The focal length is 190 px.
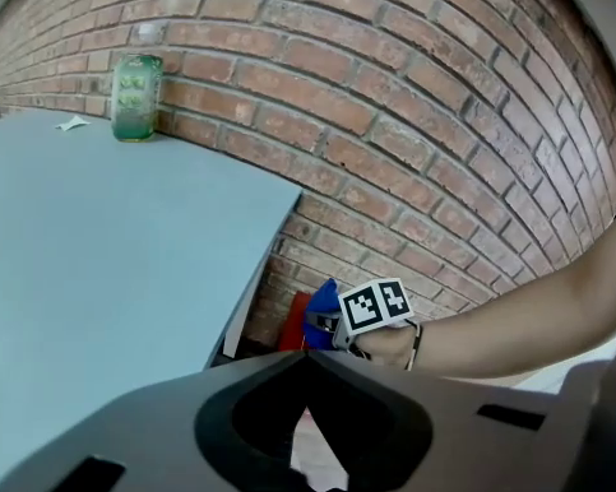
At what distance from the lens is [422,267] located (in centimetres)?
41.3

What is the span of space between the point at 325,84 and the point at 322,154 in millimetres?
115

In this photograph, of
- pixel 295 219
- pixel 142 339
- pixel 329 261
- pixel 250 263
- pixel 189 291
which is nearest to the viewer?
pixel 142 339

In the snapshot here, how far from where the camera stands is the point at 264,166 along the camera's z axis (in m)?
0.345

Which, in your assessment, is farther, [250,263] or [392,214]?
[392,214]

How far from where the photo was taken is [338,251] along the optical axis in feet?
1.396

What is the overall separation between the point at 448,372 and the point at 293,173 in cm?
37.8

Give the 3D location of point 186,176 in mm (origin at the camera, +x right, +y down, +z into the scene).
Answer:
(-168, -99, 237)

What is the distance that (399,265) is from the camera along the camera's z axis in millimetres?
421

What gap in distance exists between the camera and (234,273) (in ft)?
0.492

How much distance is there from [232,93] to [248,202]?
218 millimetres

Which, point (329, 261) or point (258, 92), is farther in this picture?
point (329, 261)

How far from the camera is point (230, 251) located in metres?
0.166

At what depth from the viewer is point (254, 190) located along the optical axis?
0.273m

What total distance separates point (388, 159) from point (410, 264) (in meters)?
0.241

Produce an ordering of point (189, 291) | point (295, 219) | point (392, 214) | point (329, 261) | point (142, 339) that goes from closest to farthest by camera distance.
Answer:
point (142, 339) → point (189, 291) → point (392, 214) → point (295, 219) → point (329, 261)

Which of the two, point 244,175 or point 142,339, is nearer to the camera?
point 142,339

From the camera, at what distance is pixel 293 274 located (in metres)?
0.485

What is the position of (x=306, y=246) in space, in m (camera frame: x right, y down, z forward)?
(-0.003, 0.001, 0.432)

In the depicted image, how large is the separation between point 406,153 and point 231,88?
320 millimetres

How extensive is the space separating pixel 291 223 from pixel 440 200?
0.992 ft

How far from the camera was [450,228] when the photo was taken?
35.0cm

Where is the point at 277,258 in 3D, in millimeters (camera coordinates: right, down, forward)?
(-74, 29, 463)
